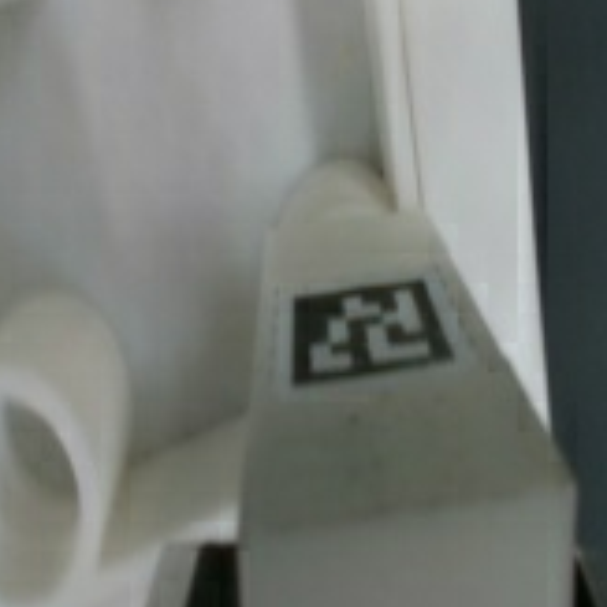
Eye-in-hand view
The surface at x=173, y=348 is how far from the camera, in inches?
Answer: 5.6 in
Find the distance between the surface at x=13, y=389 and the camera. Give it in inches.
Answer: 4.6 in
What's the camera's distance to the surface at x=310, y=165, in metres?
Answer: 0.135 m
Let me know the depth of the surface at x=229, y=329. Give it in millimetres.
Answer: 142 mm
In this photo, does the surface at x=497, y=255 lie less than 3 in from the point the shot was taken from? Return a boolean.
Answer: False
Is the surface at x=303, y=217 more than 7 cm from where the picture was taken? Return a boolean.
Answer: True
